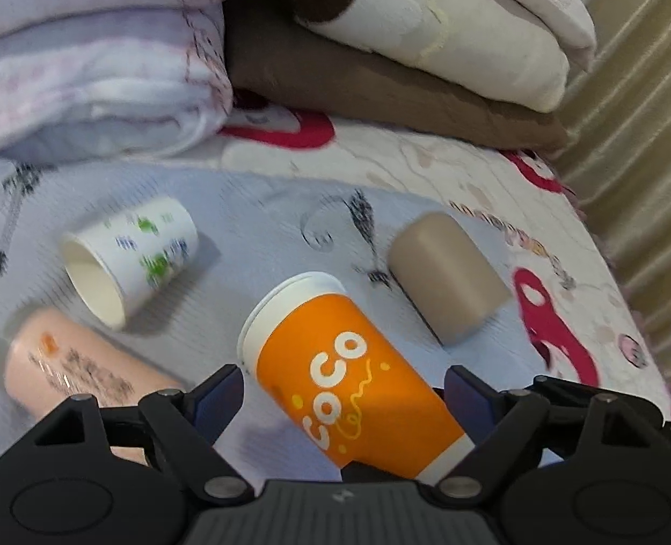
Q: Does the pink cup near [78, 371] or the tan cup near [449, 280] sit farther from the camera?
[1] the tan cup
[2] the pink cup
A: [1] the tan cup
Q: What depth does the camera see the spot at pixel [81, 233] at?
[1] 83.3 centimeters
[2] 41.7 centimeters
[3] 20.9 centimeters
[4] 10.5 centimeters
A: [3] 20.9 centimeters
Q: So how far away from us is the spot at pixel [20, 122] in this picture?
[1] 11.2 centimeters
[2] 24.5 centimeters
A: [2] 24.5 centimeters
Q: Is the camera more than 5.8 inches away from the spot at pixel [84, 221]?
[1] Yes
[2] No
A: [1] Yes
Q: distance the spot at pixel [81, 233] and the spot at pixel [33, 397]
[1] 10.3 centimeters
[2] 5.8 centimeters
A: [1] 10.3 centimeters
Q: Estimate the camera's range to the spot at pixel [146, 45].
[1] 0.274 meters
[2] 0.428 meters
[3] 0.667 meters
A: [1] 0.274 meters
